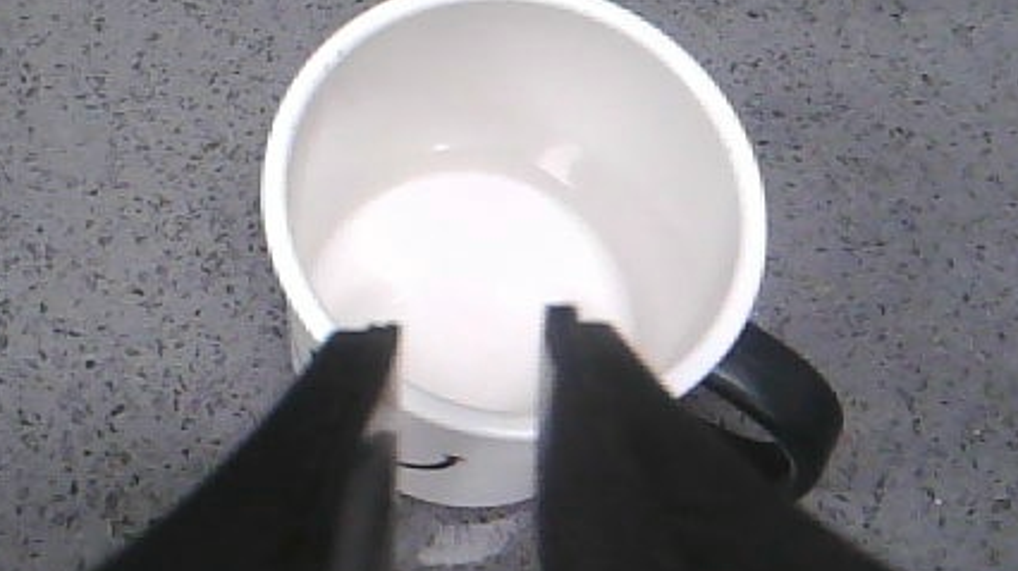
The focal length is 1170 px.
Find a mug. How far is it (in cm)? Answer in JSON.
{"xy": [498, 151], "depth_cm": 28.7}
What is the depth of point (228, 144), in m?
0.31
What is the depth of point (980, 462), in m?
0.29
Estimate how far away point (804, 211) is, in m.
0.32
